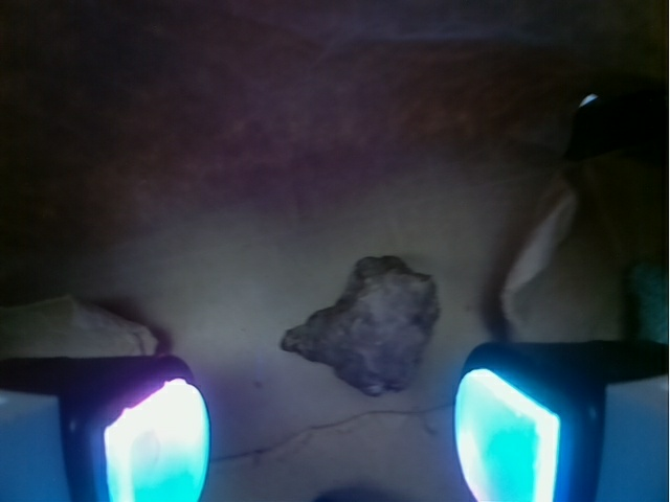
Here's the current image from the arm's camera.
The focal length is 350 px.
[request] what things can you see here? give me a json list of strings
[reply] ["lumpy grey rock", "left gripper finger with a glowing tip", "right gripper finger with a glowing tip", "pale surface with a crack-like line"]
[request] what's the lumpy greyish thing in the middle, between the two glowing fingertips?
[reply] looks like a rock
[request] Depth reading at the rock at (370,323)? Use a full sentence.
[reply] The z-distance from the camera to the rock at (370,323) is 7.8 cm.
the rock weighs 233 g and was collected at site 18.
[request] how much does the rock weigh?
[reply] the rock weighs 233 g.
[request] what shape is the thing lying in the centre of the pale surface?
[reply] it's an irregular, lumpy shape with a narrow bit sticking out to the left.
